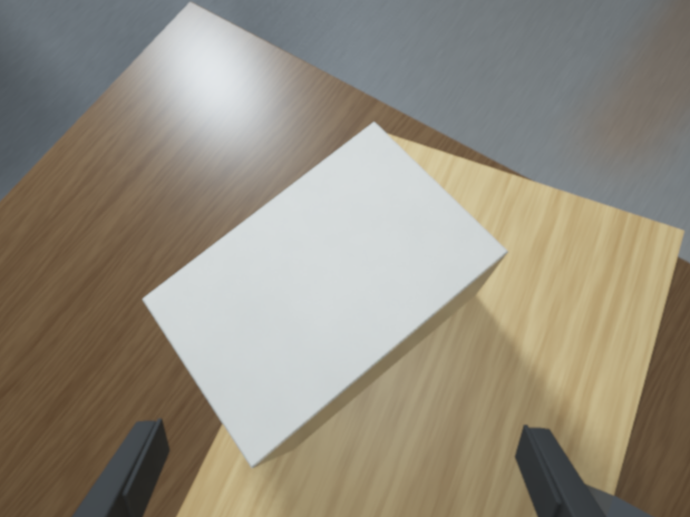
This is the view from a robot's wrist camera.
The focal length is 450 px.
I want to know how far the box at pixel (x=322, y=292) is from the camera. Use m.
The depth is 0.212 meters.

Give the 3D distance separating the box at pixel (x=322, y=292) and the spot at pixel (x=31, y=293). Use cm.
~24.5 centimeters

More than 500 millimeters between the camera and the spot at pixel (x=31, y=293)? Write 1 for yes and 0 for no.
0

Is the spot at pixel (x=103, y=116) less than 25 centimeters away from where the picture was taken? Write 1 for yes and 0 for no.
0

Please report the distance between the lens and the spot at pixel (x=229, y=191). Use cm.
The spot at pixel (x=229, y=191) sits about 33.4 centimeters away.

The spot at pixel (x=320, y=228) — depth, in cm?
That's 22.2 centimeters.

